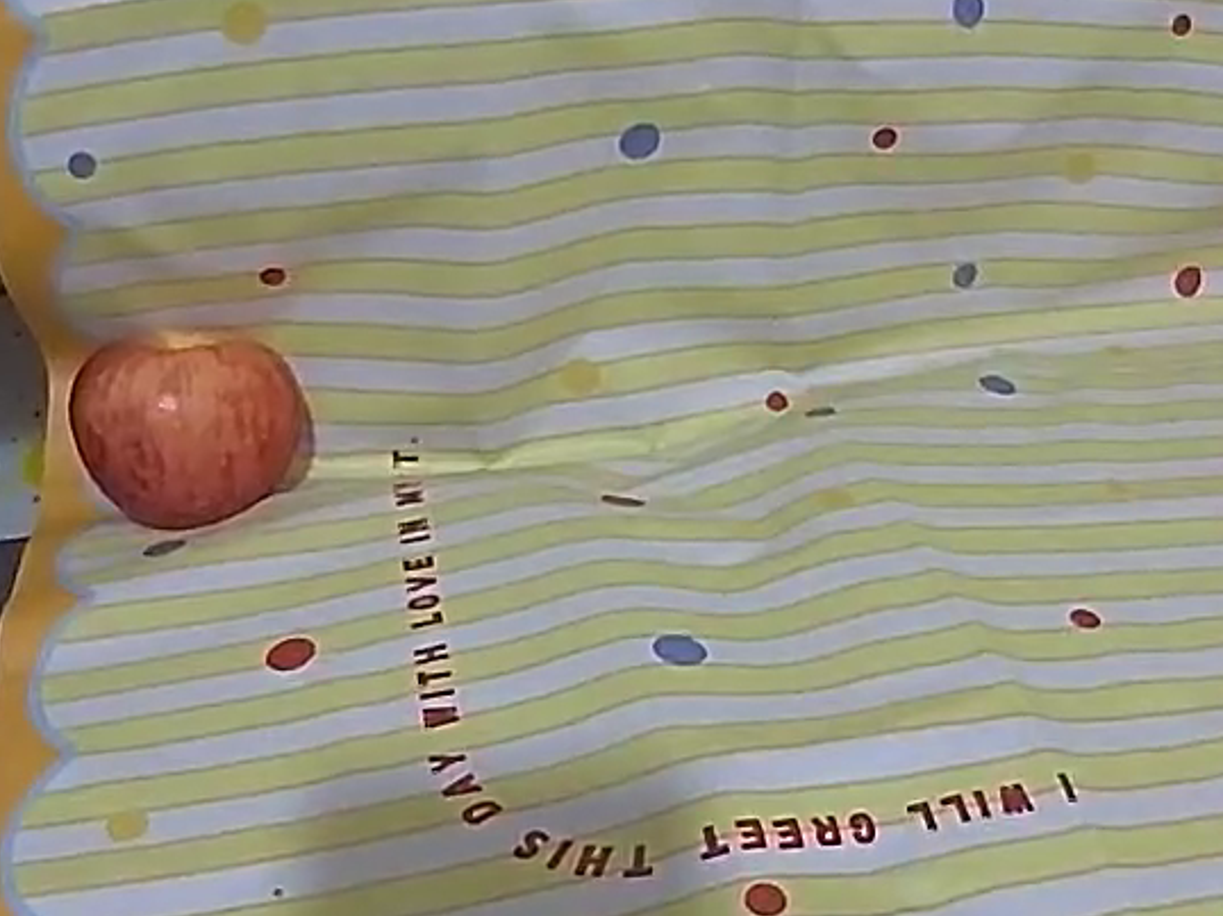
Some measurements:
Checking: how far is the red apple located at 189,428 from my camera right now, in centimeters?
=> 45.1
Checking: how far is the yellow striped cloth located at 758,28 from my camera right now, in centimeters?
=> 44.8
How wide does the red apple located at 189,428 measure, in centimeters?
=> 8.1
